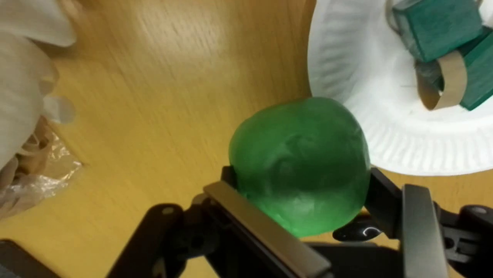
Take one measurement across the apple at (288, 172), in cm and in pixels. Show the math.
True size ≈ 6.9 cm
Opposite edges: (237, 186), (367, 151)
Size in the image = √((367 - 237)² + (186 - 151)²) = 135 px
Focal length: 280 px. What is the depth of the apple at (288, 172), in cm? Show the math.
Depth = focal length · true size / size in the image = 280 · 6.9 / 135 = 14.3 cm
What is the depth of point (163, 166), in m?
0.274
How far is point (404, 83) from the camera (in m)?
0.210
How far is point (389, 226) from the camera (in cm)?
13.7
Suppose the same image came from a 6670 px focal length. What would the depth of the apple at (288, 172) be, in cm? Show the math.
Depth = focal length · true size / size in the image = 6670 · 6.9 / 135 = 340.9 cm
